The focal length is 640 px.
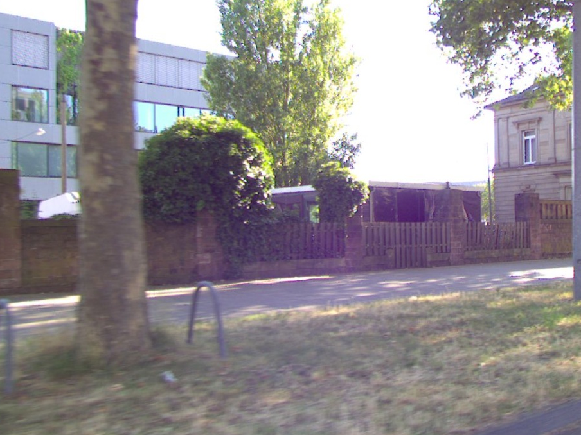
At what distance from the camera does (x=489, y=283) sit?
14669mm

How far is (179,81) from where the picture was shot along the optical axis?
2104 inches

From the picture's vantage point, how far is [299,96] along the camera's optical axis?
3296 centimetres

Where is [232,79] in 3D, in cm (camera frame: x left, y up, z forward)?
(286, 677, 3286)

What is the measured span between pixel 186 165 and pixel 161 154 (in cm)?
63

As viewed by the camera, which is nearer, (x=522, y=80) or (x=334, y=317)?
(x=334, y=317)

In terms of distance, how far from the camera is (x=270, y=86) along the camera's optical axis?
100.0 ft

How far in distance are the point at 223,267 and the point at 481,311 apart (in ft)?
27.2

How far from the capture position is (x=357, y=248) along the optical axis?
19.0 m

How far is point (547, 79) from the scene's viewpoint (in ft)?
61.3

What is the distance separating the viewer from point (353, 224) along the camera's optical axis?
19.0m

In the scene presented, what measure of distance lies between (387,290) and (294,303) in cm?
271

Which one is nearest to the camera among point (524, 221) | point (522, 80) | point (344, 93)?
point (522, 80)

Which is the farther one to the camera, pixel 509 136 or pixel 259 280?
pixel 509 136

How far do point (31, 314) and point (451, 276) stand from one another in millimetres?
12669

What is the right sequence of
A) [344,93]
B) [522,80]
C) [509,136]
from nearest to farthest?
[522,80] → [344,93] → [509,136]

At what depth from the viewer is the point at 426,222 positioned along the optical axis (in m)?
20.8

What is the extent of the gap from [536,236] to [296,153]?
37.9 ft

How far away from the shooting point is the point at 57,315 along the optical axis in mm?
6089

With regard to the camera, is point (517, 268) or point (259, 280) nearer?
point (259, 280)

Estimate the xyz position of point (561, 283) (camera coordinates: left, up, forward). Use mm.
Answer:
(-6182, -1468, 14029)

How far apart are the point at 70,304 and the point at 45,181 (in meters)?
44.1

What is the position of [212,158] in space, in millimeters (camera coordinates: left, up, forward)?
(1961, 1452, 16624)
